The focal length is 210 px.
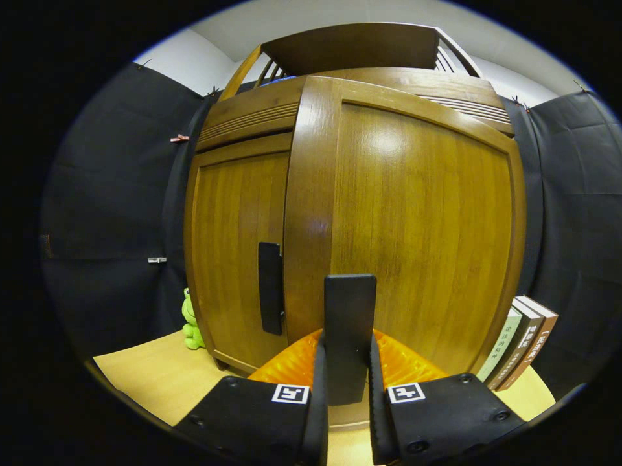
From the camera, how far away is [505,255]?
0.14m

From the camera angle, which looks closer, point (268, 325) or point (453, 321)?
point (453, 321)

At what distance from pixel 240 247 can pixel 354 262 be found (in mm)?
213

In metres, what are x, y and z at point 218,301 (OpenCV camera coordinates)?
(-0.171, 0.137, 0.332)

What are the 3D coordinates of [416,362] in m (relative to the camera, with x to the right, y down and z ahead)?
(0.049, 0.074, 0.075)

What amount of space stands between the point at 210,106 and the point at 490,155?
4.352ft

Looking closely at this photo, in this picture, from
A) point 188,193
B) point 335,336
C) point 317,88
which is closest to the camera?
point 335,336

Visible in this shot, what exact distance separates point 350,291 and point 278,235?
0.19 m

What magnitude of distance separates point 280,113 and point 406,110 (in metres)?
0.22

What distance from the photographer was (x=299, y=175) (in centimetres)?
13.3

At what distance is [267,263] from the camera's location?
24.3cm

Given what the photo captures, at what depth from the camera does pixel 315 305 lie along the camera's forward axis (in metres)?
0.14

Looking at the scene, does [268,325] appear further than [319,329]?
Yes

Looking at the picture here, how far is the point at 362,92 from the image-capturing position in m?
0.13

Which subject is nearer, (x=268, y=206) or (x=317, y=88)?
(x=317, y=88)

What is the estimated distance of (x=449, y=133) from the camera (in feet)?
0.43

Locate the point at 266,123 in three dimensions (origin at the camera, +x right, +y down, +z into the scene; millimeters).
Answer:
(-77, -193, 282)

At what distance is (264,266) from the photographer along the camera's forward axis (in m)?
0.24

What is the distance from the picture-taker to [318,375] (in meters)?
0.08

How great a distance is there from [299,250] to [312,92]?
13.6 centimetres

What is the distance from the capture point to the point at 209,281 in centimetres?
33.5

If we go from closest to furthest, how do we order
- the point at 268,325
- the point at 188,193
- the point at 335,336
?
the point at 335,336 < the point at 268,325 < the point at 188,193

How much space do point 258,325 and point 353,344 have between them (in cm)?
24.9
